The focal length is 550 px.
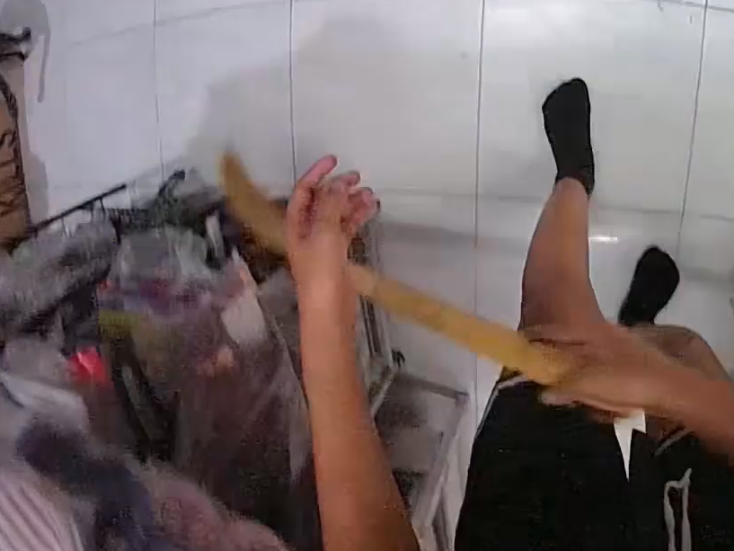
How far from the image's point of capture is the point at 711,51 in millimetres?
773

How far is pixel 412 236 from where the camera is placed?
1179 millimetres

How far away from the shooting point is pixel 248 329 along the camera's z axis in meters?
0.577

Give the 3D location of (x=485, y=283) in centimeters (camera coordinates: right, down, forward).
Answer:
(24.5, 1.6, 112.8)

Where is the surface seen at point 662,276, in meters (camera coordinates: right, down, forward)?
(0.571, 0.002, 0.966)

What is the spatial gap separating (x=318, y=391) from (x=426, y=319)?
0.664ft

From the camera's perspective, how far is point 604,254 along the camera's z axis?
992 mm

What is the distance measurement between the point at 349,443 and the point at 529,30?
2.593 feet

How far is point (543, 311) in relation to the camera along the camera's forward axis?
25.47 inches

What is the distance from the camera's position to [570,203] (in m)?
0.794

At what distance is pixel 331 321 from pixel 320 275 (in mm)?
37

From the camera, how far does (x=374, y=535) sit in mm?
368

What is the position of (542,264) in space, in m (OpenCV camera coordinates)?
(0.227, -0.015, 0.689)

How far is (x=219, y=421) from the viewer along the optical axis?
510 mm

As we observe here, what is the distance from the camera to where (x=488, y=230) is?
1.075 m

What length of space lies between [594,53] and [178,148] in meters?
0.928
